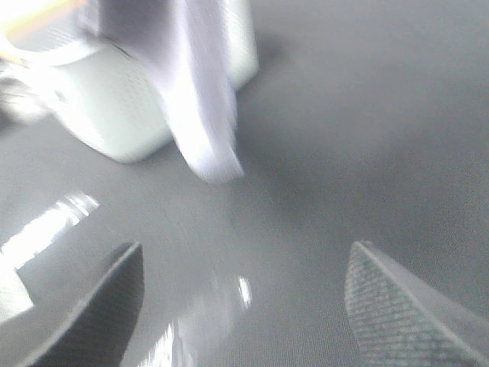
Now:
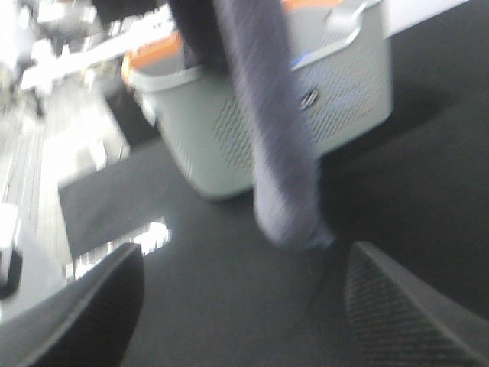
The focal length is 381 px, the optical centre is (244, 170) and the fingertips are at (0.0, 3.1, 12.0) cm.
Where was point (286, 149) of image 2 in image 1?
[215, 98]
